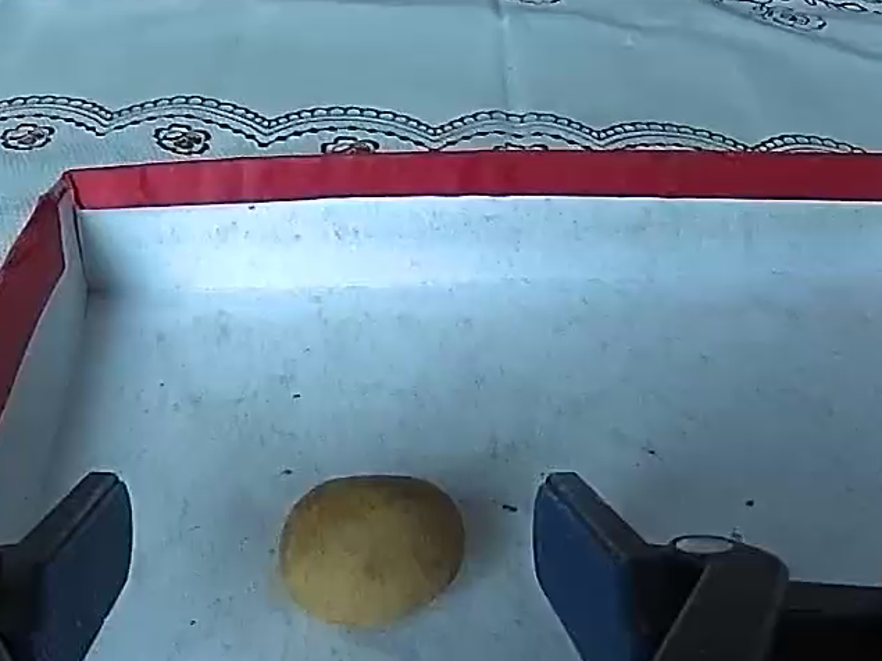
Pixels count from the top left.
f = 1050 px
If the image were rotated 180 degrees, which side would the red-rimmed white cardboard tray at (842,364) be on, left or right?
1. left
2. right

1

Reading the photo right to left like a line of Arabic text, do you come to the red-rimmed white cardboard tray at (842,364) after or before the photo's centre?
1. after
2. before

2

